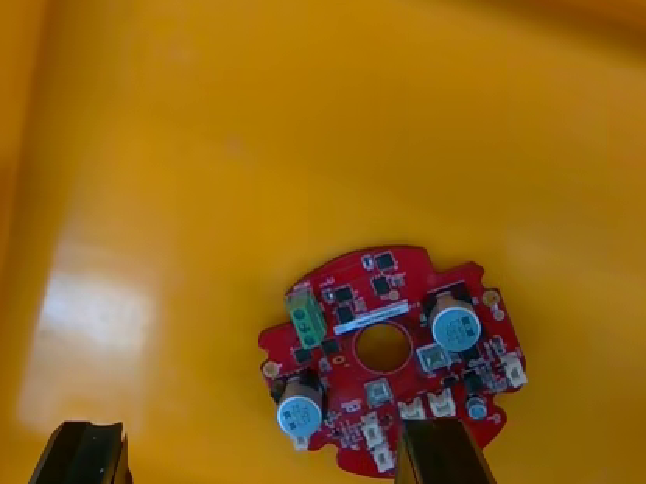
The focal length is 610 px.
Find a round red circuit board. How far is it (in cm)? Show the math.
Position in the image: (361, 388)
Opposite edges: (273, 396), (510, 319)
Apparent size = √((510 - 273)² + (396 - 319)²) = 249 px
Physical size ≈ 8.9 cm
Distance = focal length · physical size / apparent size = 610 · 8.9 / 249 = 21.8 cm
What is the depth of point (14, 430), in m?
0.25
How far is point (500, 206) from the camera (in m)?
0.21
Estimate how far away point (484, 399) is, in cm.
21.9
